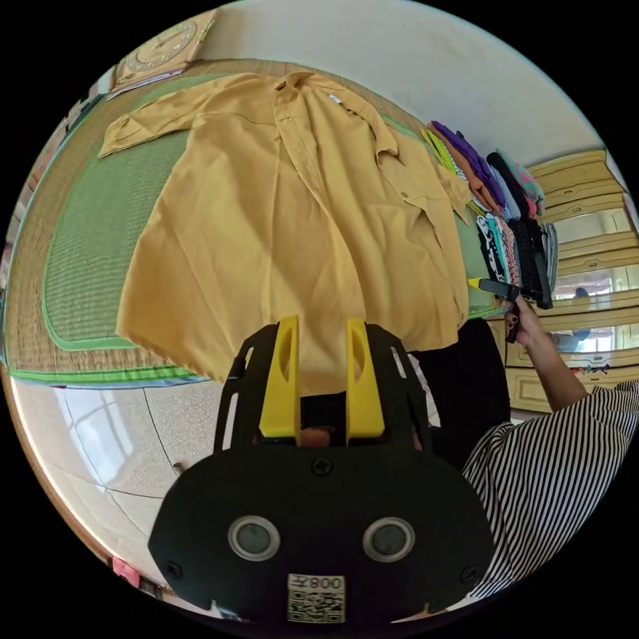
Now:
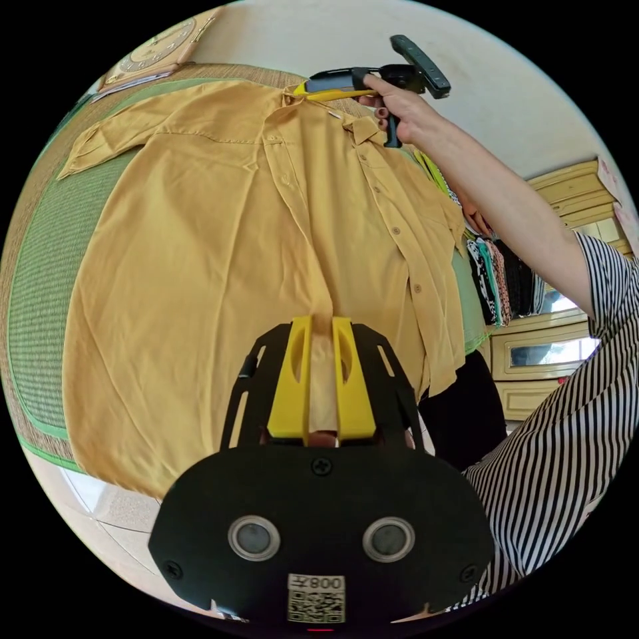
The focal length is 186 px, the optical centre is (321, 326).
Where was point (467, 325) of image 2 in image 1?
[472, 290]
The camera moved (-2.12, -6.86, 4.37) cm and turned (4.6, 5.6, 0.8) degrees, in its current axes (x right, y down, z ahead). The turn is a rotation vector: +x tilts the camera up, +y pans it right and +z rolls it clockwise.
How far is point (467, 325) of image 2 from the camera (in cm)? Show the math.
In image 1: (472, 290)
Lens distortion: too large to triangulate
Depth ≈ 42.0 cm
